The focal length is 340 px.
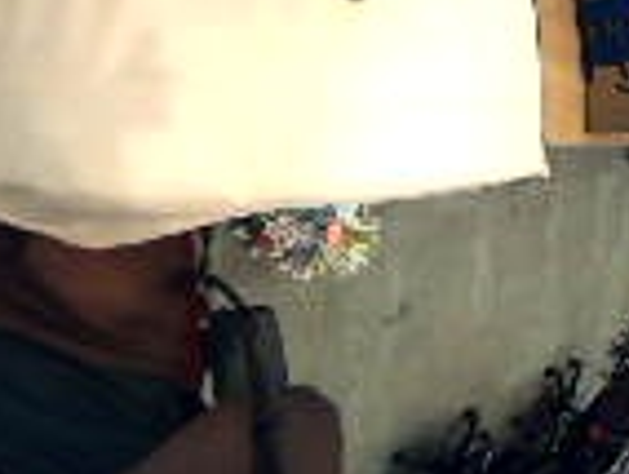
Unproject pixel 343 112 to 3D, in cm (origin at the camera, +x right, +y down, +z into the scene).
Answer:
(2.4, -10.2, 27.4)

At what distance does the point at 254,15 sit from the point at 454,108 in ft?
0.73

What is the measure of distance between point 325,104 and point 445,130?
138mm

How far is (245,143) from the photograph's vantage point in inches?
9.92

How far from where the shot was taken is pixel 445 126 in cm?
32.1

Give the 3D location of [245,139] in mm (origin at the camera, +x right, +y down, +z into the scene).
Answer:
(-53, -71, 251)

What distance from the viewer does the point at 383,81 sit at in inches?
10.97

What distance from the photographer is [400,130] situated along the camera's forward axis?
0.30 meters

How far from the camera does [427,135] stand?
0.32 meters

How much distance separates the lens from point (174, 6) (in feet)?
0.64

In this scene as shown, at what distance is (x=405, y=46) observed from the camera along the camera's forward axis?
277 mm

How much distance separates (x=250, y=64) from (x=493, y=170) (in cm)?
30.1

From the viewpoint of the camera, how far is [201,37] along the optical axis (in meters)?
0.21

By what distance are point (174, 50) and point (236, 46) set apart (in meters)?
0.05

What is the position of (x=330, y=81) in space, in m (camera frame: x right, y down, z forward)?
(0.012, -0.124, 0.260)

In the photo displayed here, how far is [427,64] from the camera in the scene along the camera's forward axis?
0.956 feet

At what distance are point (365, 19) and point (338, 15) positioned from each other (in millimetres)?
28
